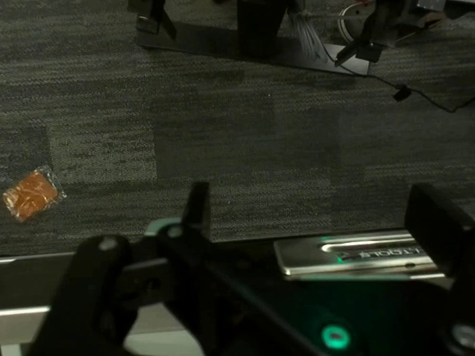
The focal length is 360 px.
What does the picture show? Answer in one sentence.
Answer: A dim view past a dark gripper shows a grey patterned carpet with an orange item in clear wrapping on the left, a shiny metallic object near the bottom, and dark equipment with cables at the top.
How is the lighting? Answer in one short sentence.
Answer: The scene is dimly lit.
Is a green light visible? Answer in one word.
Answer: Yes
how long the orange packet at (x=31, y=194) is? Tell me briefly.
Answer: About 18.9 cm, I think.
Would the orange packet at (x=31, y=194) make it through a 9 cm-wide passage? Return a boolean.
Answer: False
